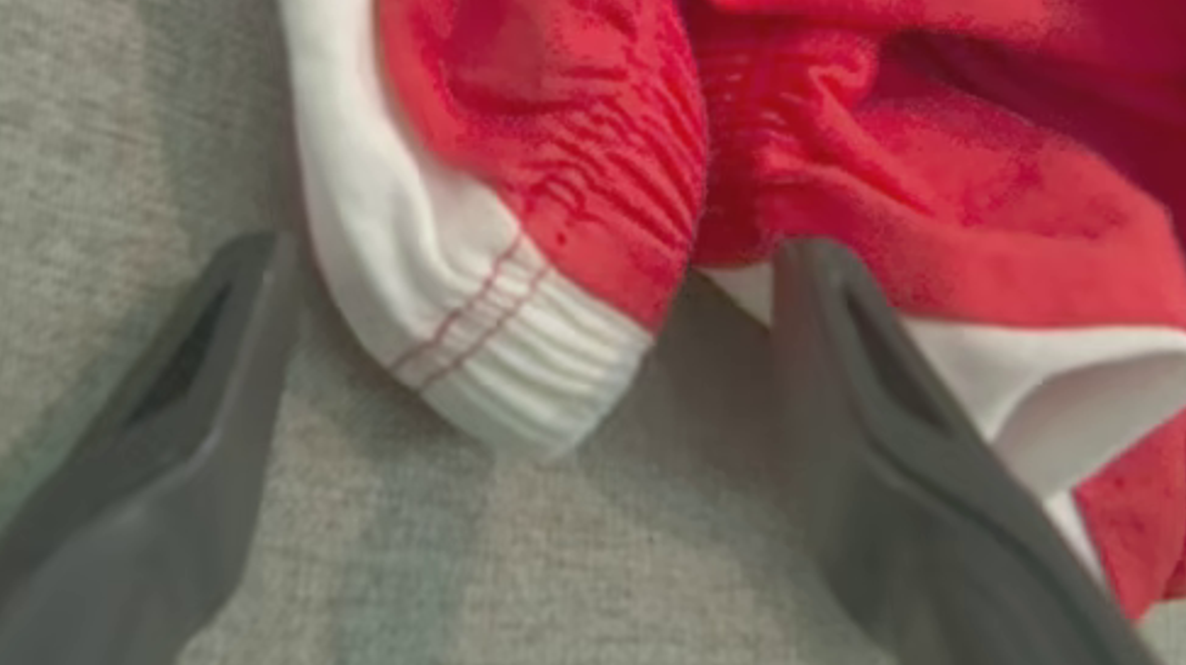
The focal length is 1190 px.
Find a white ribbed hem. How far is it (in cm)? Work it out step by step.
Location: (498, 359)
Edges: (474, 309), (595, 420)
Size in pixels = √((595 − 474)² + (420 − 309)²) = 164 px
Physical size ≈ 1.5 cm
Distance = focal length × physical size / size in pixels = 1190 × 1.5 / 164 = 10.9 cm
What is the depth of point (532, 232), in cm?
9.8
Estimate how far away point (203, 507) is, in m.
0.081
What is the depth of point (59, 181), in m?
0.102
